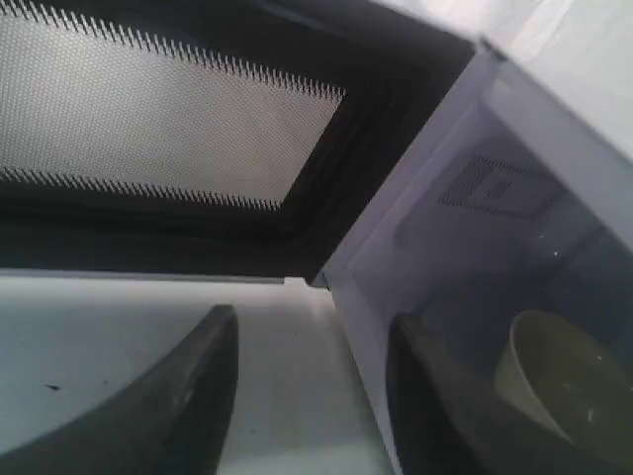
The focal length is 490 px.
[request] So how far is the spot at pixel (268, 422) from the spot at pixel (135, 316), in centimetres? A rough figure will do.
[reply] 11 centimetres
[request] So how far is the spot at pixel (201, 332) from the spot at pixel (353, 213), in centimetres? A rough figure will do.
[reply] 26 centimetres
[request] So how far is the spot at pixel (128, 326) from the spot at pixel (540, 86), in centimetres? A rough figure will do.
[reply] 28 centimetres
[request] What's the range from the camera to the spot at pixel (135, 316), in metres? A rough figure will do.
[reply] 0.33 metres
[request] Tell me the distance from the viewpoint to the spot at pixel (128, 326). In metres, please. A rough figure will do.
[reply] 0.32 metres
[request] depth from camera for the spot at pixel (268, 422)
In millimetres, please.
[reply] 307 millimetres
